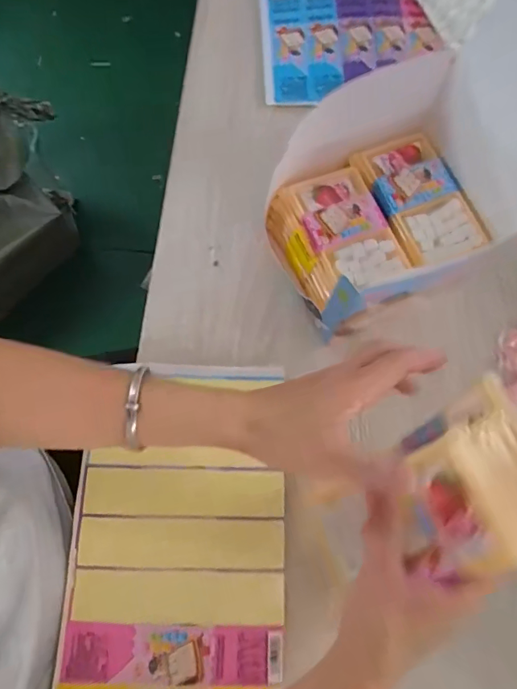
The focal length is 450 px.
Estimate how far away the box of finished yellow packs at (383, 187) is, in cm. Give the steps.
Opposite edges: (447, 52), (329, 333)
True size ≈ 26.8 cm
Size in the image = √((447 − 329)² + (333 − 52)²) = 305 px
Depth = focal length × true size / size in the image = 450 × 26.8 / 305 = 39.5 cm
